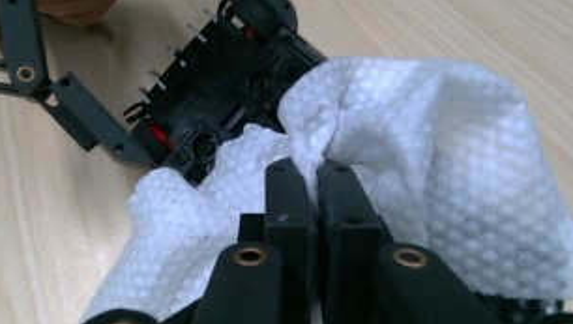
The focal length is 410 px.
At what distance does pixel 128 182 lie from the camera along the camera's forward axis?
0.165 metres

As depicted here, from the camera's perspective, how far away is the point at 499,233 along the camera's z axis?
0.290 feet

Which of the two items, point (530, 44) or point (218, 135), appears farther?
point (530, 44)

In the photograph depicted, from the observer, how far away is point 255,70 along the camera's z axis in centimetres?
14.0

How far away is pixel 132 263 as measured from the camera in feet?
0.301

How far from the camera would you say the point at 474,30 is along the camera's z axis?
21.5 cm

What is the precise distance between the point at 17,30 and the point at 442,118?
12.7 cm

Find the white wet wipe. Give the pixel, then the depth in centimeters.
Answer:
(422,162), 8.9 centimeters

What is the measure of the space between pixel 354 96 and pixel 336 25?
139mm

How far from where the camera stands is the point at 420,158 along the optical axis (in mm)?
88

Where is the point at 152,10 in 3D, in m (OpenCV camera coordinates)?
(-0.078, -0.089, 0.234)

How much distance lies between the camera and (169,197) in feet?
0.323

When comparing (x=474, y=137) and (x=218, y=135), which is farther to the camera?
(x=218, y=135)

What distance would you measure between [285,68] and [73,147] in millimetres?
104

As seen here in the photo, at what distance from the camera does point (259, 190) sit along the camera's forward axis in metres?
0.098

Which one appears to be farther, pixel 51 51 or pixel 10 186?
pixel 51 51

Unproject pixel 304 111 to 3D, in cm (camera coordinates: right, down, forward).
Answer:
(0.4, -1.2, 10.1)

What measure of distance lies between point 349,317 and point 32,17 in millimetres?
127
